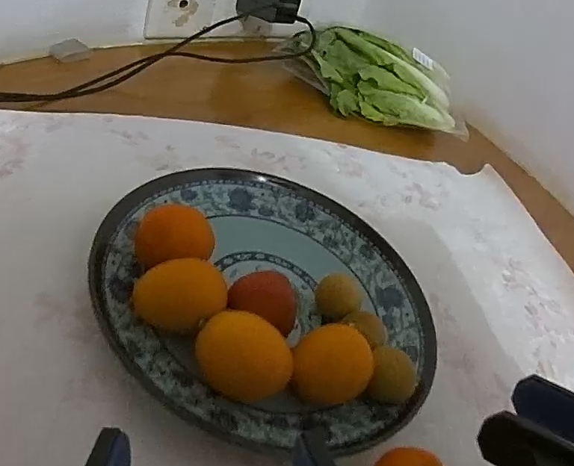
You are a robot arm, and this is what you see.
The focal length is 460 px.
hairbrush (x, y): not in view
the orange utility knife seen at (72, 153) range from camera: not in frame
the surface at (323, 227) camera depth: 0.279 meters
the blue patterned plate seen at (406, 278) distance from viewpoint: 0.259 meters
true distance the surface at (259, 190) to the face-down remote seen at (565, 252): no face-down remote in view
